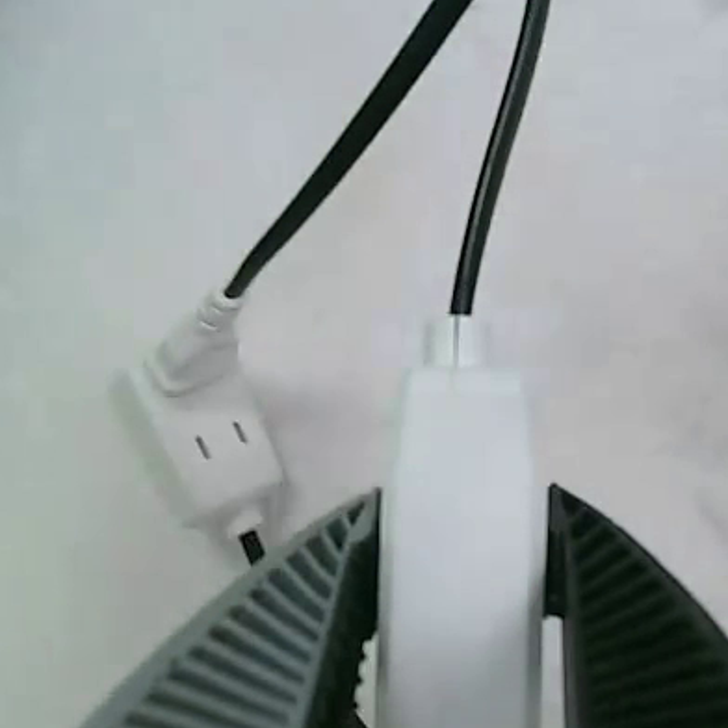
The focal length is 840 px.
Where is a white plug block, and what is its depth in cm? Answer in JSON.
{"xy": [463, 561], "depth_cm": 10.9}
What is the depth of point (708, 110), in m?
0.209
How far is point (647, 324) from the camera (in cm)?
21.7
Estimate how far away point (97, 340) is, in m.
0.270
